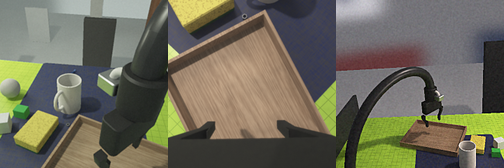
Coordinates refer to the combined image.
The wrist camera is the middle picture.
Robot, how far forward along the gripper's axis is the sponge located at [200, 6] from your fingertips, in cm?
~5.9 cm
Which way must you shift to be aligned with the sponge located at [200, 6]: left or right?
Left
